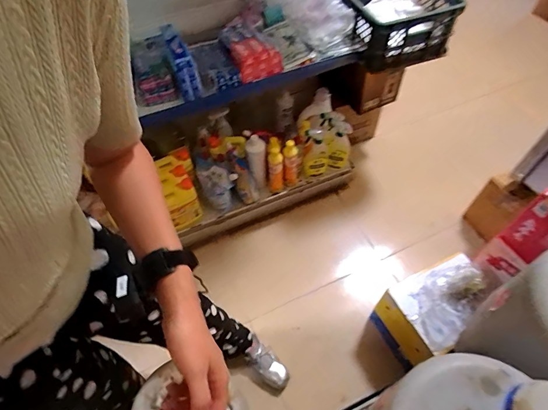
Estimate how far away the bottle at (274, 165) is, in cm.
140.1
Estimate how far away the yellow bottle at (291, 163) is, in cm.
140.8
